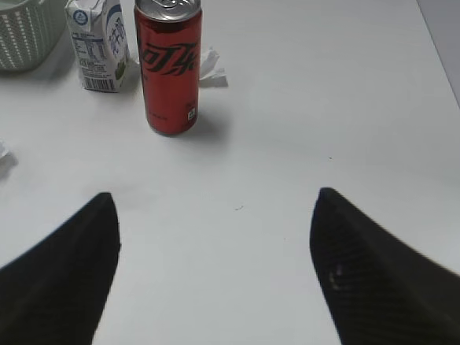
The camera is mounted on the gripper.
With fingertips that can travel 13 centimetres in a straight line, would the gripper fail to reach the cola?
A) No
B) Yes

B

What horizontal direction, left or right, takes the nearby carton at (98, 35) to the cola in this picture?
A) left
B) right

B

Considering only down and up in the image, which one brings the gripper closer to the nearby carton at (98, 35)?
A) up
B) down

A

